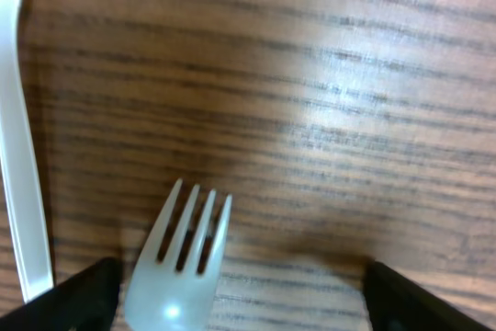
> Would an arrow drawn from the gripper pointing away from the slim white plastic handle at (17, 166) aim to the right or left?
Right.
> Suppose the translucent white plastic fork at (174, 268) and the slim white plastic handle at (17, 166) swapped spots. In the image, which side of the slim white plastic handle at (17, 166) would the translucent white plastic fork at (174, 268) then be on: right or left?
Left.
